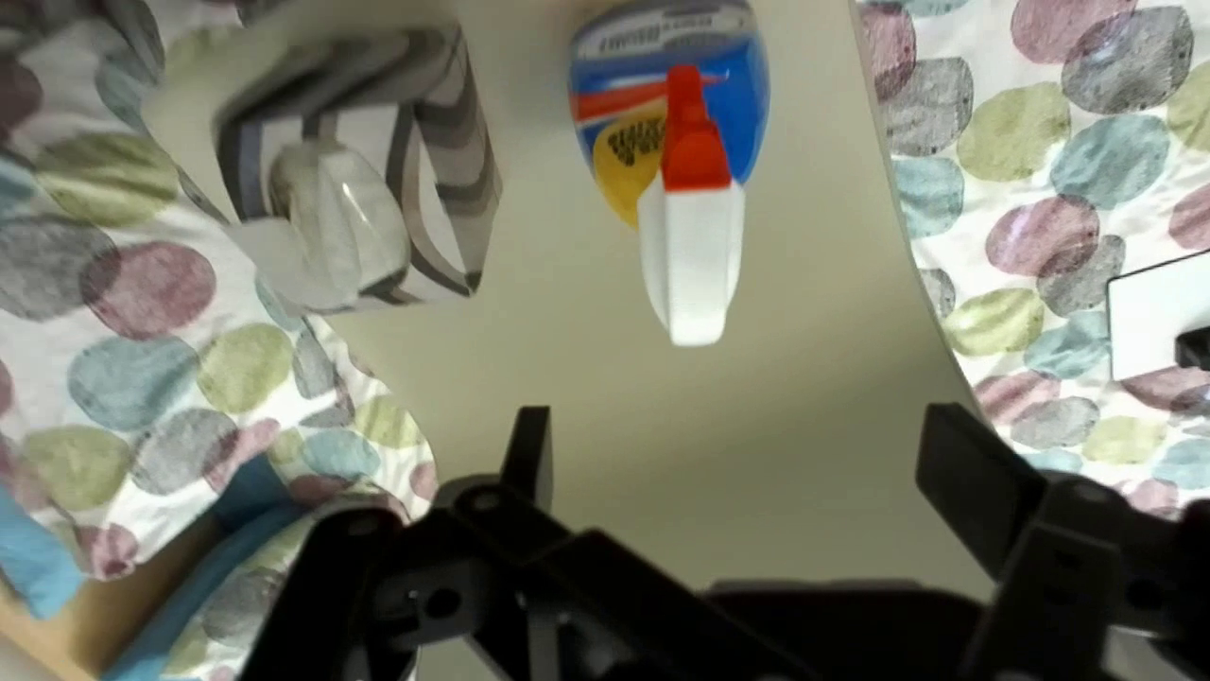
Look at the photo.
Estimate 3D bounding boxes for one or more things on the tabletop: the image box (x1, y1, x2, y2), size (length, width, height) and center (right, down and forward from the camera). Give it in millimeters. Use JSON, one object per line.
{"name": "tissue box", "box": [217, 26, 501, 312], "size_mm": [122, 99, 157], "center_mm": [-122, -106, 405]}

